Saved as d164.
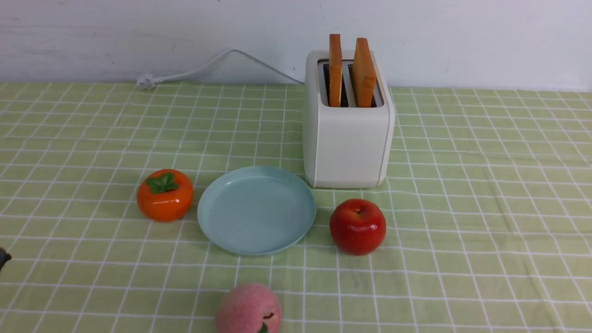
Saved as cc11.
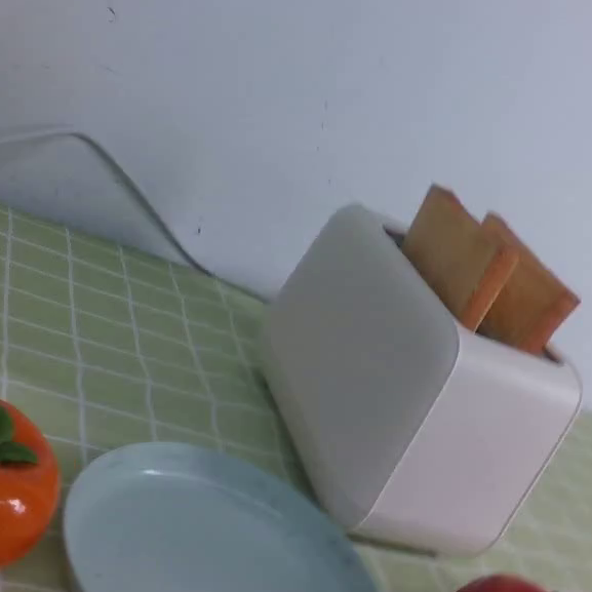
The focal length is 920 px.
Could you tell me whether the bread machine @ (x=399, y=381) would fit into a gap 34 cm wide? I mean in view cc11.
Yes

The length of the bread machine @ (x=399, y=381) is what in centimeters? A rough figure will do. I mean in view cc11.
Around 24 cm, longest side.

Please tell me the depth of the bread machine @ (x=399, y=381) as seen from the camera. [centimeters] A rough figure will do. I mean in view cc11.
The bread machine @ (x=399, y=381) sits about 56 cm away.

